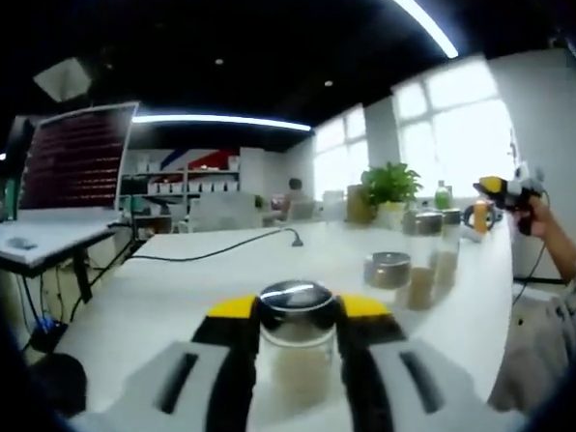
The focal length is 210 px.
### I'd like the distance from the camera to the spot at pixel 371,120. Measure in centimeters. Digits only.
297.4

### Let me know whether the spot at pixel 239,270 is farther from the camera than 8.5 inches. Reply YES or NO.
YES

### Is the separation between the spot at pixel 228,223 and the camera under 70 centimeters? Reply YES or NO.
NO

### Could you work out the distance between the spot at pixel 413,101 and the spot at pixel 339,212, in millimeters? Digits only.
2424

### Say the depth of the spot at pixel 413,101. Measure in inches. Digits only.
84.7

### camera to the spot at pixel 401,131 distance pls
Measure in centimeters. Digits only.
246.6

